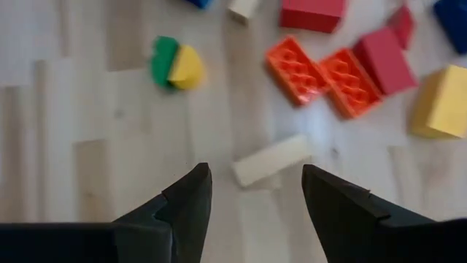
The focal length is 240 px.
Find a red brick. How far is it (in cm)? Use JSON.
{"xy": [383, 50], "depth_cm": 21.7}
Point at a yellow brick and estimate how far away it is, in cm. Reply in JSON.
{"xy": [440, 101], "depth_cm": 20.9}
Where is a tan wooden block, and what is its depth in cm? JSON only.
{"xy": [271, 161], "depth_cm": 23.0}
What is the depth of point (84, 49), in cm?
27.3
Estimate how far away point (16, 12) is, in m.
0.284
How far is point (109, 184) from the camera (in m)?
0.256
